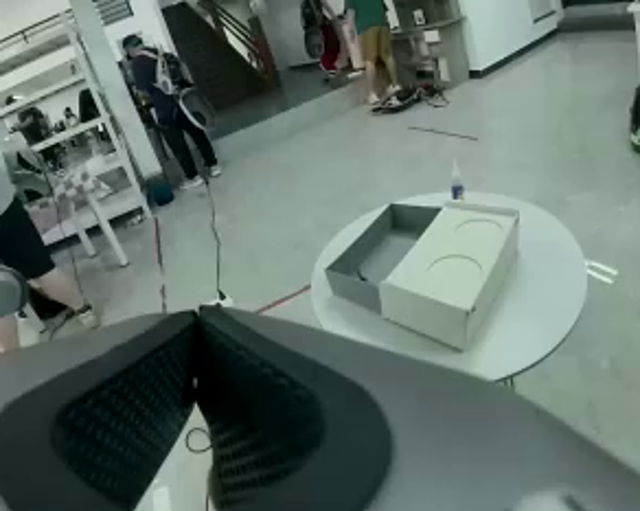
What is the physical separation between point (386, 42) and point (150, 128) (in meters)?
3.248

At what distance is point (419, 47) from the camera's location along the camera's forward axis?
152.75 inches

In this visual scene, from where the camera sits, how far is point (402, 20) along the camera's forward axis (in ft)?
13.081

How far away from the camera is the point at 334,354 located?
0.086 meters

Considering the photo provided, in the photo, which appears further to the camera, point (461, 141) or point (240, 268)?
point (461, 141)

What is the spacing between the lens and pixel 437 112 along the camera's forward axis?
335.8 centimetres

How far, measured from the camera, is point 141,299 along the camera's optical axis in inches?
81.58

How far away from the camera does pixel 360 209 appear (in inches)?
92.74

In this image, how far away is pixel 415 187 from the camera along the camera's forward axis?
7.835 ft

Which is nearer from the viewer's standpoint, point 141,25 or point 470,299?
point 470,299

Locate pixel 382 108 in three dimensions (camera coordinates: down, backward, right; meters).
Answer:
(-1.662, -3.795, 0.813)

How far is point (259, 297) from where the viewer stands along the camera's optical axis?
6.218 feet

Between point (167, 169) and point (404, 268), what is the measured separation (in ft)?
12.446

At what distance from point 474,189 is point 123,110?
3405 mm

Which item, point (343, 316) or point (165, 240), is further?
point (165, 240)

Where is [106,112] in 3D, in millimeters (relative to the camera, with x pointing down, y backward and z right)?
(-1280, -2471, -1980)

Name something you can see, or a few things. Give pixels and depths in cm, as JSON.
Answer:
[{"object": "box", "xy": [439, 259], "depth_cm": 58.3}]

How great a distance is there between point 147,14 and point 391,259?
557.3 cm
